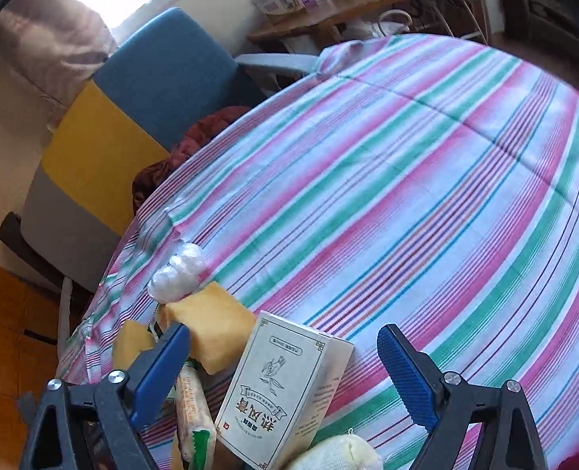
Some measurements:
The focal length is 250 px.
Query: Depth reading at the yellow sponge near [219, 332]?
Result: It's 16.7 cm away.
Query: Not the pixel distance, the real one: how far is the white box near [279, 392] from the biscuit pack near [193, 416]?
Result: Looks like 6.0 cm.
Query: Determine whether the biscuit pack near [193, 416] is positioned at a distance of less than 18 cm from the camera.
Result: yes
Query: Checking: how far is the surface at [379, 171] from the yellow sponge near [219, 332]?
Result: My estimate is 19.5 cm.
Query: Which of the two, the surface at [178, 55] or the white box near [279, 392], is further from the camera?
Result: That would be the surface at [178, 55].
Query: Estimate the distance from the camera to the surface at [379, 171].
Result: Maybe 21.5 cm.
